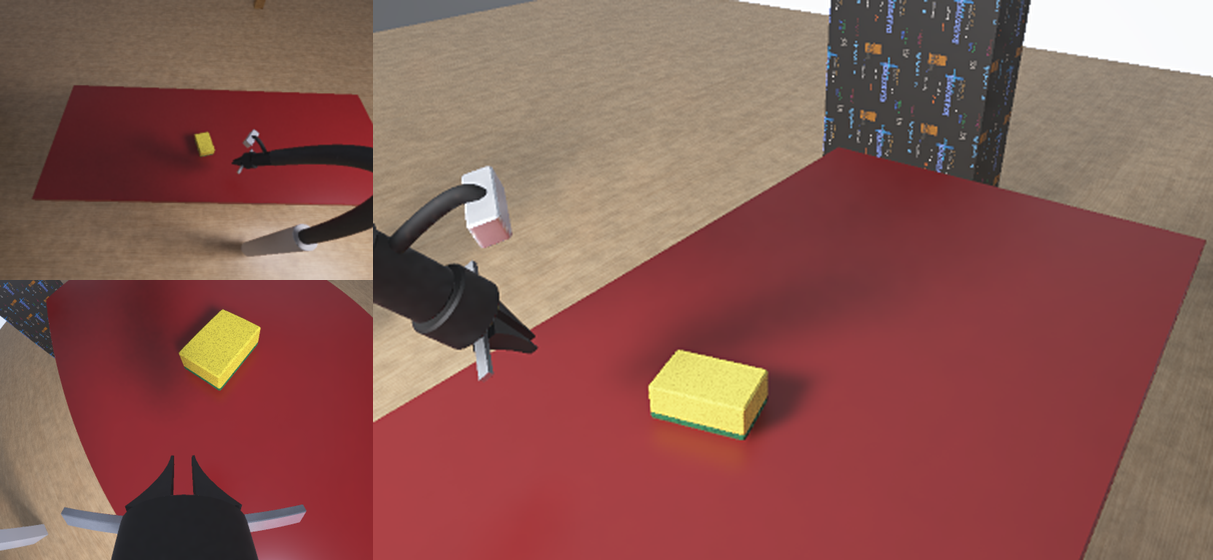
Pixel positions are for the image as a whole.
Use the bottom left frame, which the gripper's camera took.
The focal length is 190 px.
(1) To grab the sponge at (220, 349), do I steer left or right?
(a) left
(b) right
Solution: b
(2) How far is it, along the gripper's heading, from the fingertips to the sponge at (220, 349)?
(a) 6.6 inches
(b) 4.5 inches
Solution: b
